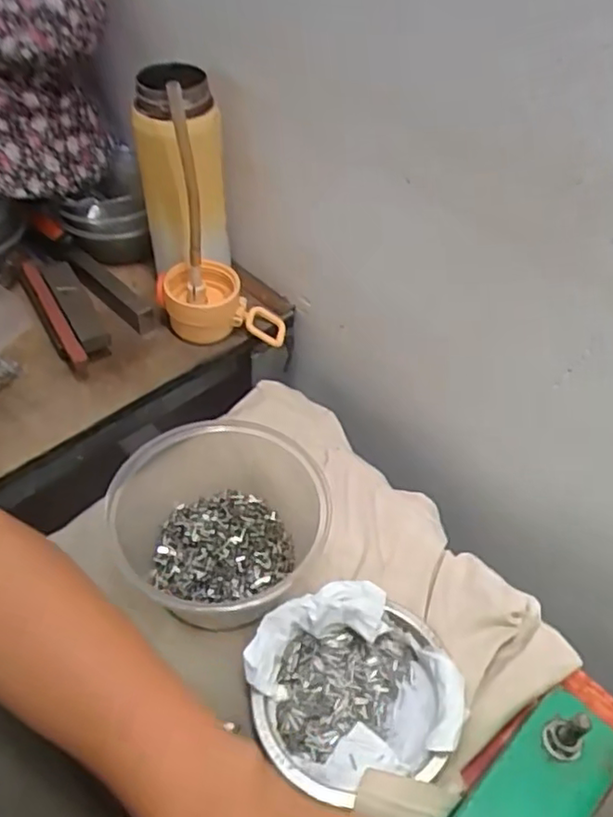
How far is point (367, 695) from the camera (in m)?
0.381
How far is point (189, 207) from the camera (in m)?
0.477
